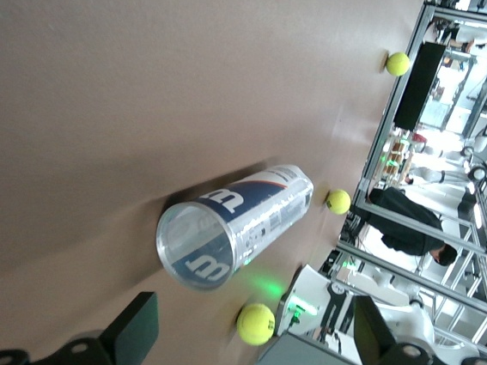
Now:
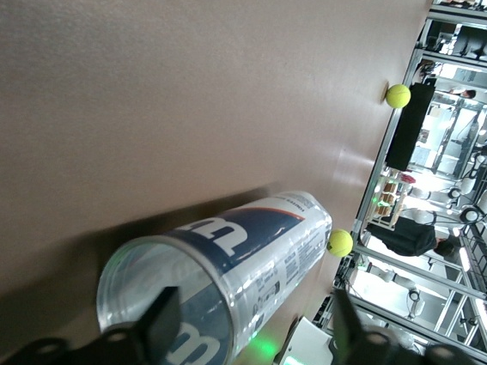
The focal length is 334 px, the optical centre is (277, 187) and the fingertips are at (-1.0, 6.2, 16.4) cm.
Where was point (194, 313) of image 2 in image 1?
[212, 249]
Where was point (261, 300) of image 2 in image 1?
[252, 238]
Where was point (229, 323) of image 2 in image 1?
[232, 253]
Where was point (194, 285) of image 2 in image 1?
[212, 232]
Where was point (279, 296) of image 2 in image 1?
[266, 238]
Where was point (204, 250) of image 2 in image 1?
[217, 209]
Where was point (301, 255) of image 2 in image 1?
[282, 212]
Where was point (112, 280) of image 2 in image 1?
[163, 227]
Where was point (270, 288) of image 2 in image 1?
[258, 232]
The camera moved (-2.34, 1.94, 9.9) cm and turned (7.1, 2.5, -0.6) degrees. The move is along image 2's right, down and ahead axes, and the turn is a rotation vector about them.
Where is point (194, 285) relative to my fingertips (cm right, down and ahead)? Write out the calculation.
Match in image 1: (212, 232)
Lens distortion: small, but the shift is too small to rely on once the turn is undone
Depth ≈ 17.8 cm
Right of the camera = (x - centre x) * depth / focal length = (194 - 277) * 17.8 / 334 = -4.4 cm
Down from the camera = (y - centre y) * depth / focal length = (285 - 187) * 17.8 / 334 = 5.2 cm
From the fingertips = (right, down, depth) - fingertips = (-4.4, 5.2, 17.8) - (-1.0, 6.2, 16.4) = (-3.4, -1.0, 1.4) cm
Between the fingers? maybe
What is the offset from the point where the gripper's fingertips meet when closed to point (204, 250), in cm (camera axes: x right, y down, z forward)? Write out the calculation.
Match in image 1: (217, 209)
Lens distortion: small
Corrected for the turn = (217, 209) rotated by (-7.1, -2.5, 0.6) degrees = (200, 251)
Shift in x = 200 - 204 = -4 px, too small to triangulate
Depth ≈ 15.7 cm
Right of the camera = (x - centre x) * depth / focal length = (204 - 277) * 15.7 / 334 = -3.4 cm
Down from the camera = (y - centre y) * depth / focal length = (250 - 187) * 15.7 / 334 = 3.0 cm
From the fingertips = (right, down, depth) - fingertips = (-3.4, 3.0, 15.7) - (-1.0, 6.2, 16.4) = (-2.4, -3.2, -0.7) cm
Between the fingers? no
